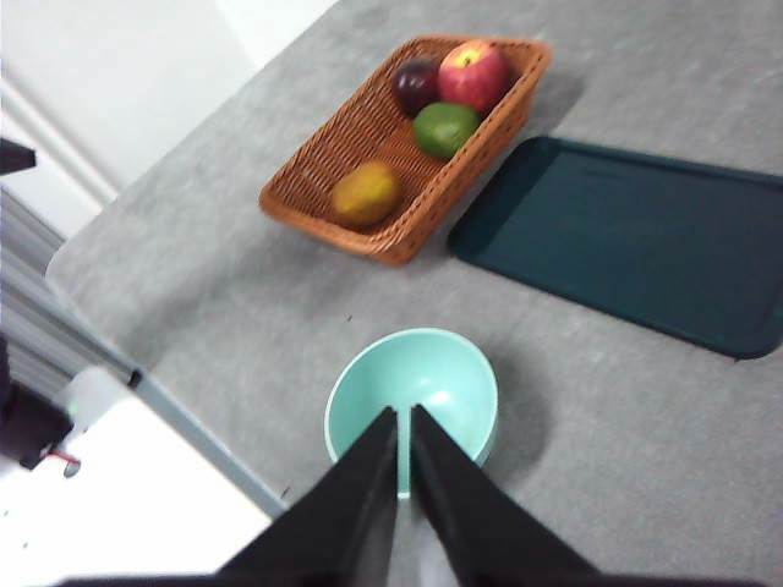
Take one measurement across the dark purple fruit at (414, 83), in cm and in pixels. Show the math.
Physical span ~ 5.3 cm
Opposite edges: (395, 98), (437, 68)
Span in pixels = sqrt((437 - 395)**2 + (98 - 68)**2) = 52 px
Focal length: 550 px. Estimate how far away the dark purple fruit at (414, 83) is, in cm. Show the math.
Depth = focal length * physical span / span in pixels = 550 * 5.3 / 52 = 56.1 cm
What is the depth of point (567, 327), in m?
0.42
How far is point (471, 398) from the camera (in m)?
0.39
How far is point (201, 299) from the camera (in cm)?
59.1
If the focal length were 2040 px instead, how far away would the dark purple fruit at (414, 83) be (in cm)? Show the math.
Depth = focal length * physical span / span in pixels = 2040 * 5.3 / 52 = 207.9 cm
